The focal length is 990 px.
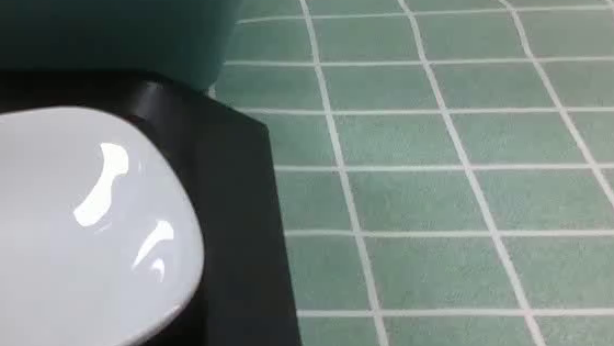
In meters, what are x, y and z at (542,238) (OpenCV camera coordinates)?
(0.084, 0.024, 0.367)

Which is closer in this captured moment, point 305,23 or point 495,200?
point 495,200

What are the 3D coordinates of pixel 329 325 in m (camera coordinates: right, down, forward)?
(0.007, 0.049, 0.322)

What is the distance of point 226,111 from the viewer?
0.368m

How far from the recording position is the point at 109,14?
37.8cm

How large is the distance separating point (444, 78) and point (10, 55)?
189 millimetres

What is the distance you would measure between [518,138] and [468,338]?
12.0cm

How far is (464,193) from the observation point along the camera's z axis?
1.262 feet

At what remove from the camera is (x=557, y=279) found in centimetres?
34.9

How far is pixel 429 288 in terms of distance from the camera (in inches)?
13.42

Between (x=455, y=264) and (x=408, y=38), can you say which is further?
(x=408, y=38)

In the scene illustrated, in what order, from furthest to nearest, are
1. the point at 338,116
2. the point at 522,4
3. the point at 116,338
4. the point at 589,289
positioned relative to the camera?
1. the point at 522,4
2. the point at 338,116
3. the point at 589,289
4. the point at 116,338

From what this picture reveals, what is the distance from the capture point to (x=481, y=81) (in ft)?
1.486

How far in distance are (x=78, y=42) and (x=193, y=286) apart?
0.507 ft

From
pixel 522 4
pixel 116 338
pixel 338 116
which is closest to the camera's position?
pixel 116 338

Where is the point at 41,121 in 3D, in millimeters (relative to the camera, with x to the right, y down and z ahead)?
(-92, -18, 339)

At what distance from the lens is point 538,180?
0.394 metres

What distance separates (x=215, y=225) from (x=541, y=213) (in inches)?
5.21

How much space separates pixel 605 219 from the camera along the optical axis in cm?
37.8

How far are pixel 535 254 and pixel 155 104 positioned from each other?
0.503 ft

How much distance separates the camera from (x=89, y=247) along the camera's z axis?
1.049ft

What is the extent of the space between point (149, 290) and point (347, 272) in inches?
3.45

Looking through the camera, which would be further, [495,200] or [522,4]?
[522,4]
